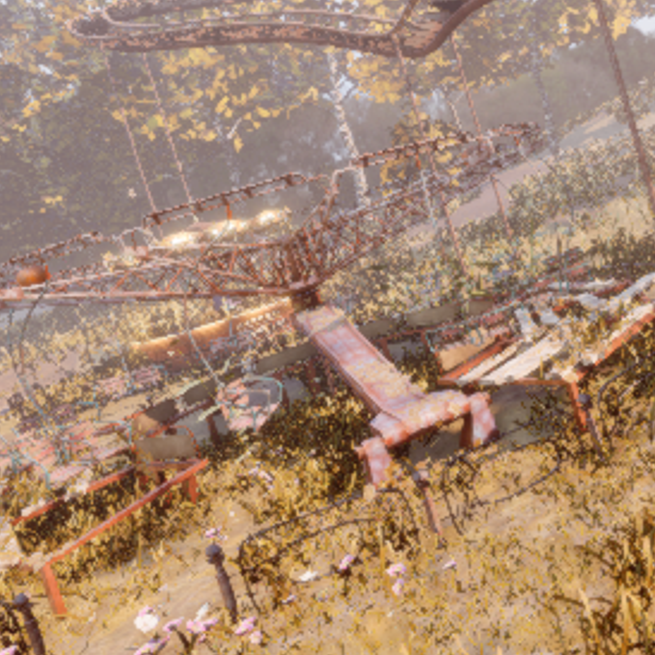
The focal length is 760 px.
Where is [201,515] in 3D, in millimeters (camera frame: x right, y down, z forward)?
(-1597, 2526, 11611)

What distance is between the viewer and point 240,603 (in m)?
8.19

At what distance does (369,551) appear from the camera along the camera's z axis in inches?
322

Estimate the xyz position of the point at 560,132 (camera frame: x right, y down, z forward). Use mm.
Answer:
(21903, -18319, 67665)

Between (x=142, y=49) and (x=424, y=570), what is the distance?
129 ft

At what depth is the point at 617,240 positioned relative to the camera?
27.3m

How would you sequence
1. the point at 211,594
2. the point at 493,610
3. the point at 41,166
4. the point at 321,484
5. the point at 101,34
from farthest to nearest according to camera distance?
the point at 41,166 > the point at 101,34 > the point at 321,484 > the point at 211,594 > the point at 493,610

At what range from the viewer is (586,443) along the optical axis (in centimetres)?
859

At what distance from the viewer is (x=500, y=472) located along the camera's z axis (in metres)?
8.98

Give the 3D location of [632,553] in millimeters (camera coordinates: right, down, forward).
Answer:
(2302, 1688, 5636)

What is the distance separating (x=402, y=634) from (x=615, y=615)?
1914mm

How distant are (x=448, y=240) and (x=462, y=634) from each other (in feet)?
117

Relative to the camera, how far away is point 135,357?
35.0m

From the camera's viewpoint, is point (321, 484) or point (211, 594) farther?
point (321, 484)

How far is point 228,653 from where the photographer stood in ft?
23.8

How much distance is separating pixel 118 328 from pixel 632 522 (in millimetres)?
47418

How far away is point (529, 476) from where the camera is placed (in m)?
8.48

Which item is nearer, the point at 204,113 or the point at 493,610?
the point at 493,610

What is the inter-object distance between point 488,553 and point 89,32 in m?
46.7

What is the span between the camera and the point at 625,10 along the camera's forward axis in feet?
179

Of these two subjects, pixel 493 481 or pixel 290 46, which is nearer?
pixel 493 481

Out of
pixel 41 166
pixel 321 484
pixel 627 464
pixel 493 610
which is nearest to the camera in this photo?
pixel 493 610

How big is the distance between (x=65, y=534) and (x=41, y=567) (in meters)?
2.40
